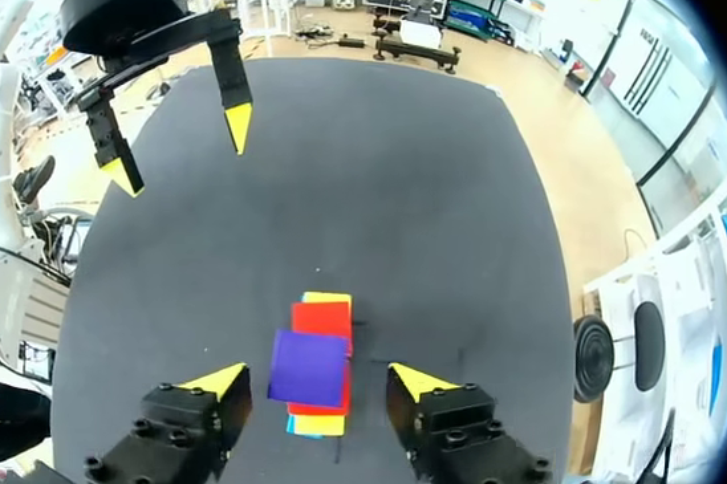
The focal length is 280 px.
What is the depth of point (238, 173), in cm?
32.8
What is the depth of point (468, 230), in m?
0.301
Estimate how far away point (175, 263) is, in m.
0.282
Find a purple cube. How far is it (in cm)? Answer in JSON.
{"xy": [307, 375], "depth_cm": 11.3}
